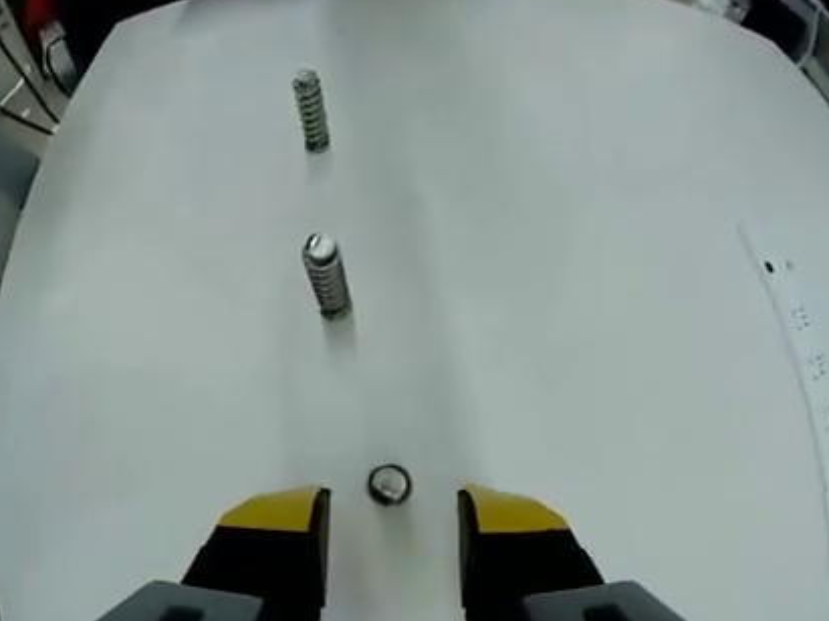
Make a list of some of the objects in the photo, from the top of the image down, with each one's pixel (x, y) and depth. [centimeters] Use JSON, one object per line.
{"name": "metal spring", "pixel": [307, 89], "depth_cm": 21.6}
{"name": "metal spring", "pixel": [321, 257], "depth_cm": 16.5}

